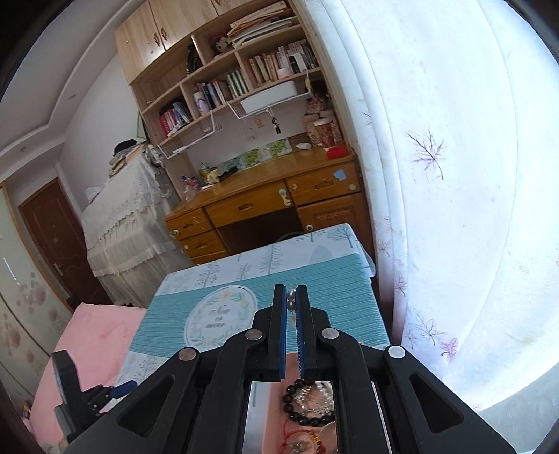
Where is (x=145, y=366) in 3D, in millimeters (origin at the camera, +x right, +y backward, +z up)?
(-380, -401, -338)

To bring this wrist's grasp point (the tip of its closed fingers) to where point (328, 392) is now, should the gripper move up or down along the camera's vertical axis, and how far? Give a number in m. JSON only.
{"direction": "down", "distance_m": 0.196}

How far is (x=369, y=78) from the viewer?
403mm

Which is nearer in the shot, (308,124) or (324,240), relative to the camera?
(324,240)

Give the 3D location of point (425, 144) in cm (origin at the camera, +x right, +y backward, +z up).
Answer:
(30.8, -37.4, 21.6)

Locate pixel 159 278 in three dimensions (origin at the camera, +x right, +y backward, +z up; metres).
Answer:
(-1.029, -1.467, -0.310)

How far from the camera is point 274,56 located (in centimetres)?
97.2

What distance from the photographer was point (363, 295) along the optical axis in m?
0.402

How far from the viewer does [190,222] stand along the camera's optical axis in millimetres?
1247

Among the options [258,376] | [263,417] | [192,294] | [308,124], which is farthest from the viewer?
[308,124]

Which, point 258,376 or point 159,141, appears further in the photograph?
point 159,141

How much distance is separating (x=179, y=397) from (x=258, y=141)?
1607 millimetres

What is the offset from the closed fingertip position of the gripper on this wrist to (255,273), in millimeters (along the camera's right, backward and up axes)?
(-92, -452, -55)

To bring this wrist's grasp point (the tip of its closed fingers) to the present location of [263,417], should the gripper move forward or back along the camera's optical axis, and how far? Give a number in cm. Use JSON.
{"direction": "forward", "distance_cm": 12.7}

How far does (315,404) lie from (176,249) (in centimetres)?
147.8

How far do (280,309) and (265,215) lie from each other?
3.582 feet

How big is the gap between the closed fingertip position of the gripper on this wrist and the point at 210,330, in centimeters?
41.7

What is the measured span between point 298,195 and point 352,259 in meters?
0.628

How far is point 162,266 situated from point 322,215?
3.893 feet

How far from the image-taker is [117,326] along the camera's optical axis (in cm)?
78.2

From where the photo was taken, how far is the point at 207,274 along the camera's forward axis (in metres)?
0.659

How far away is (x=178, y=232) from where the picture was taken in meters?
1.302

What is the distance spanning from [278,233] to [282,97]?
0.818 meters

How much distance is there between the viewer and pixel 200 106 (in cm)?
115.3

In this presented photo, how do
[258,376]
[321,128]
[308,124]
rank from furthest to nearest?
[308,124], [321,128], [258,376]

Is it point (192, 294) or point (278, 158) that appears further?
point (278, 158)

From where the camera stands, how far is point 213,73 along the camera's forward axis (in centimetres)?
110.8
